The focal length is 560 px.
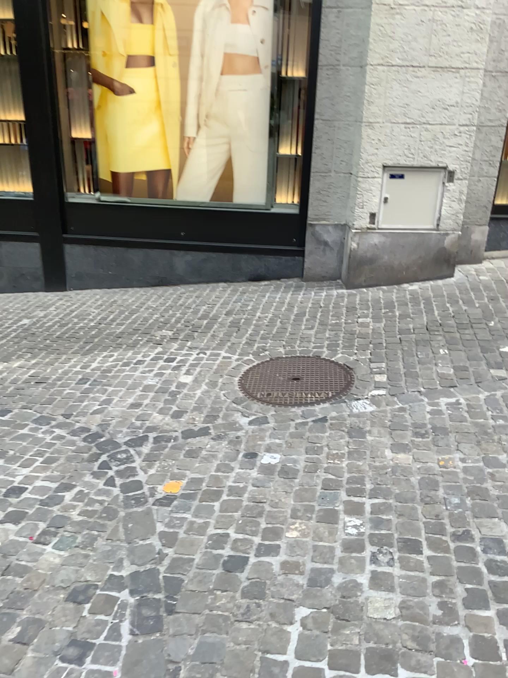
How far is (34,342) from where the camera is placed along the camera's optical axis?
4.46 metres

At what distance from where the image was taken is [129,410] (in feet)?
10.7

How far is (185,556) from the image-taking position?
6.84 ft

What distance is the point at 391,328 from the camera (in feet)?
13.5

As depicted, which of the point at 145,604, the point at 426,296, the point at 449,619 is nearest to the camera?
the point at 449,619

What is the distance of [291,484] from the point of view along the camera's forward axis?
8.11ft

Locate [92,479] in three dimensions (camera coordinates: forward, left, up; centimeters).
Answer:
(261, 75, -69)

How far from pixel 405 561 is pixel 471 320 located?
2.50m

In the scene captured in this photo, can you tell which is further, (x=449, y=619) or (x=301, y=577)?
(x=301, y=577)

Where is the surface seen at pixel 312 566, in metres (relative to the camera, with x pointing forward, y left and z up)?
(1.98, -0.21, -0.83)

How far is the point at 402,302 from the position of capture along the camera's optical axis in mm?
4547

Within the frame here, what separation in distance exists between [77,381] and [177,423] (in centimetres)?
99

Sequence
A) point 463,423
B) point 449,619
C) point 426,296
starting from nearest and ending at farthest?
1. point 449,619
2. point 463,423
3. point 426,296

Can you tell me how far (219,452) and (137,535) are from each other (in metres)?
0.66

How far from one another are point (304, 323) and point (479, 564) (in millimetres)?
2636

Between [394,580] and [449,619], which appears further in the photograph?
[394,580]

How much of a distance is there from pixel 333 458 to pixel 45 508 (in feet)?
4.28

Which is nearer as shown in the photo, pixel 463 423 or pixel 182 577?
pixel 182 577

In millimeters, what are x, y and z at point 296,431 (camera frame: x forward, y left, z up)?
(2914, -225, -520)

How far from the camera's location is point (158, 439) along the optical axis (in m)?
2.94

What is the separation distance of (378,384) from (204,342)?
142 centimetres

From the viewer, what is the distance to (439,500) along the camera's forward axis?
7.46 feet

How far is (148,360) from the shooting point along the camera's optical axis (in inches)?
155
